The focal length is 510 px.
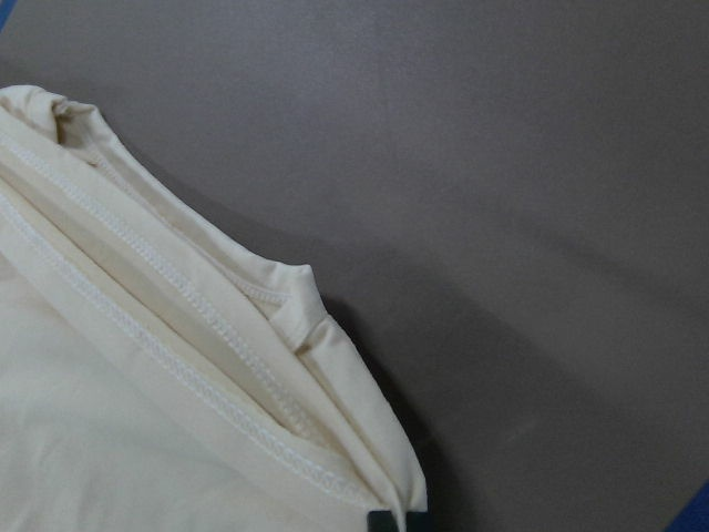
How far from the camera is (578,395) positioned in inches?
6.98

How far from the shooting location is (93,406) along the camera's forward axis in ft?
0.733

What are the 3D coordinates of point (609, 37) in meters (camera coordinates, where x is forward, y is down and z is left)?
(0.182, -0.081, -0.090)

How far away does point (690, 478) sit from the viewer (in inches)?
6.50

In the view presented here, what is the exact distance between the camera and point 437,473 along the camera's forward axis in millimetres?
192

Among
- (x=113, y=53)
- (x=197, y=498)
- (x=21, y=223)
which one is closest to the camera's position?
(x=197, y=498)

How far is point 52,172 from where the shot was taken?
9.22 inches

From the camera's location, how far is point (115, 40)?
0.255 meters

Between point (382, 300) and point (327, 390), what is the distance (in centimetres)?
4.2

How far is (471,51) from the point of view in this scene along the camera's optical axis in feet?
0.646

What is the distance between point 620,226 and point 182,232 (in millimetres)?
175

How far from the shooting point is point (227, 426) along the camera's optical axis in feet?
0.601

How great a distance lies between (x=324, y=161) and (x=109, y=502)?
174mm

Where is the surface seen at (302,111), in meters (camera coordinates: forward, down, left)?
(0.219, -0.065, 0.023)

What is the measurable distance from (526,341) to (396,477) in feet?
0.217

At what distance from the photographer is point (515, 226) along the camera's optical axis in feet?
0.615

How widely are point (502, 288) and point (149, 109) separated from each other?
183 mm

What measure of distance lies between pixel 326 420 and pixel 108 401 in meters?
0.106

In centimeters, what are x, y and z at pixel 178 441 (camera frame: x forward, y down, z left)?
(20.8, 7.2, 7.2)

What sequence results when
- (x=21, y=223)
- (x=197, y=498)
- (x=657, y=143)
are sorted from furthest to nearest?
(x=21, y=223), (x=197, y=498), (x=657, y=143)

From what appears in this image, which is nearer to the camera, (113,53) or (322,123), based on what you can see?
(322,123)

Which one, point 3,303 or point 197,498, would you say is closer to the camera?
point 197,498

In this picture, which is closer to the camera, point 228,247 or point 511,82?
point 511,82
